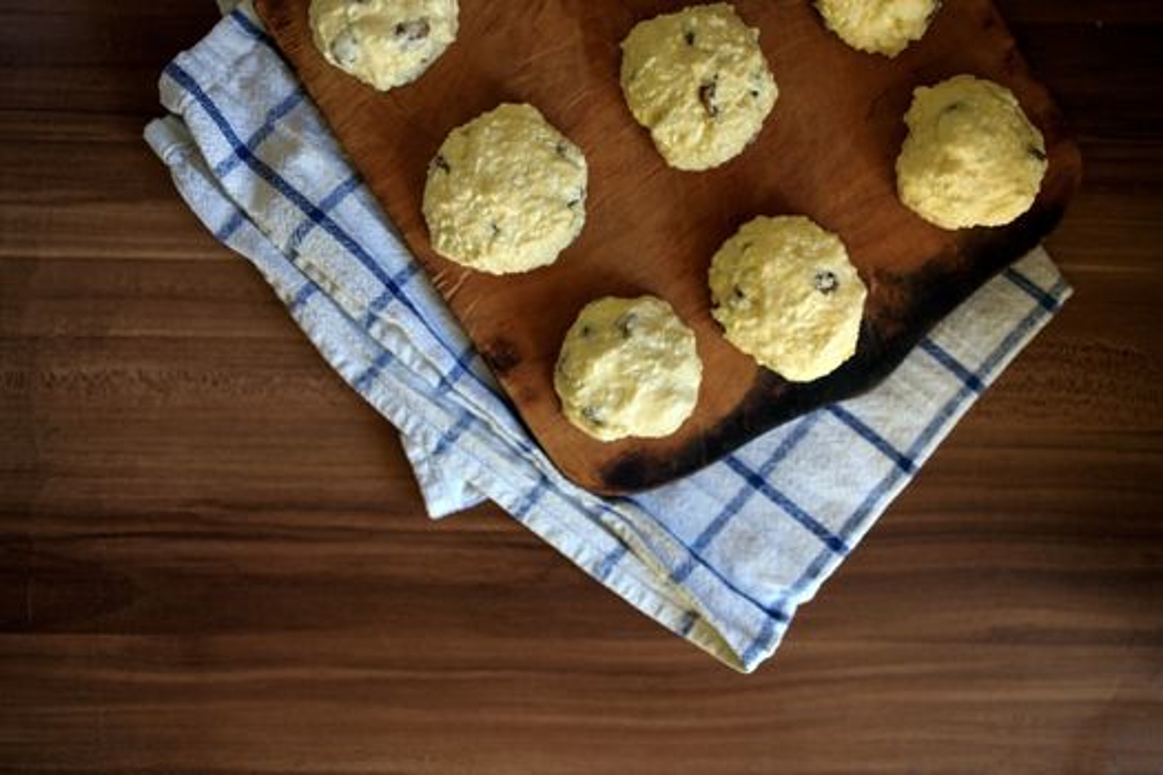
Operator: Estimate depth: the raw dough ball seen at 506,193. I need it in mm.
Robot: I'd estimate 710 millimetres.
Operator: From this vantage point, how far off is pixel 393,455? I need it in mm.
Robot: Maybe 761 millimetres.
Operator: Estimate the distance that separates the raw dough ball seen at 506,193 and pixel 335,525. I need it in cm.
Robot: Around 14.9 centimetres.
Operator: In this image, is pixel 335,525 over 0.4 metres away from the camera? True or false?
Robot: True.
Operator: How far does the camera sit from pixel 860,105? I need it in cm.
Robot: The camera is 73.5 centimetres from pixel 860,105.
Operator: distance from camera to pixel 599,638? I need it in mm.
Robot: Estimated at 769 millimetres.
